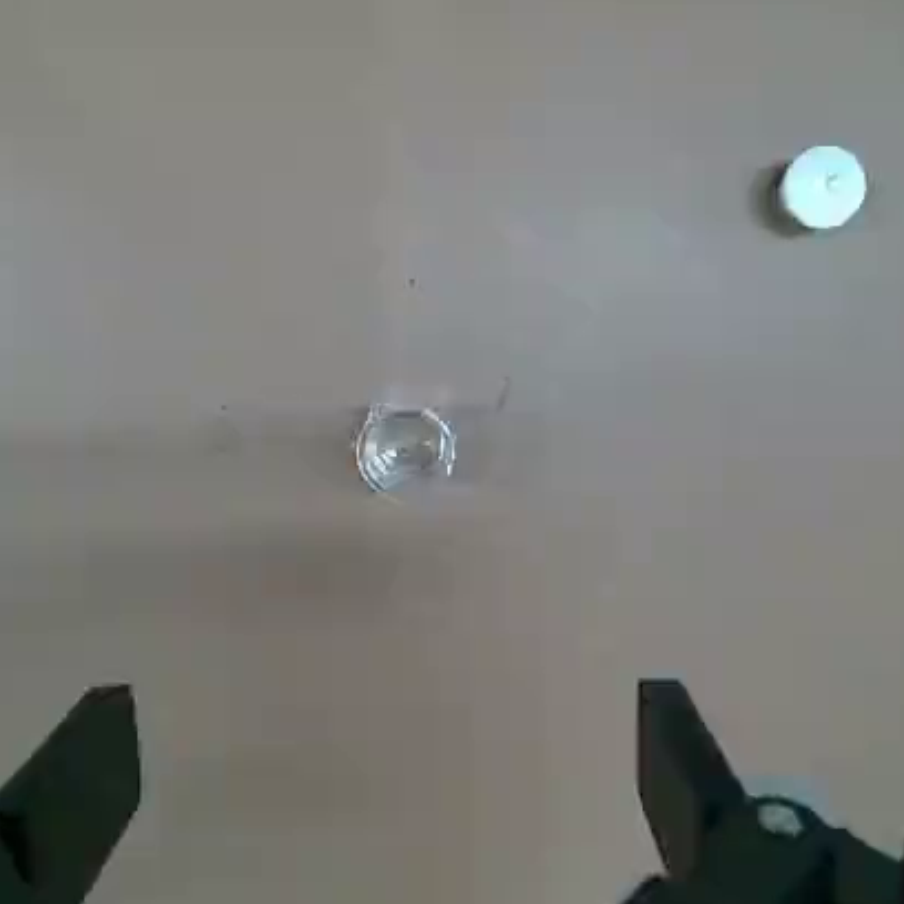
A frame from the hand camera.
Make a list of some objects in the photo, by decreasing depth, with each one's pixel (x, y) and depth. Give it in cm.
1. clear glass cup: [397, 450], 59.5 cm
2. white round cap: [823, 187], 53.8 cm

